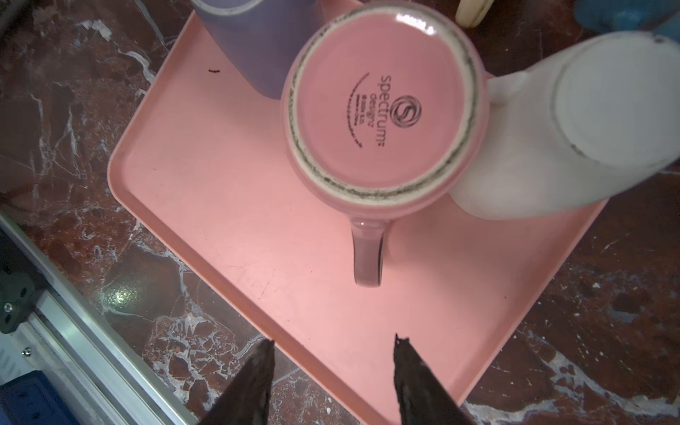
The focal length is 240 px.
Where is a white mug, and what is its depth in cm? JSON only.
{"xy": [570, 128], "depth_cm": 9.5}
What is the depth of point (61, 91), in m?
0.280
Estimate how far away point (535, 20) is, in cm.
19.5
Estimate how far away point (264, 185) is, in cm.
22.7
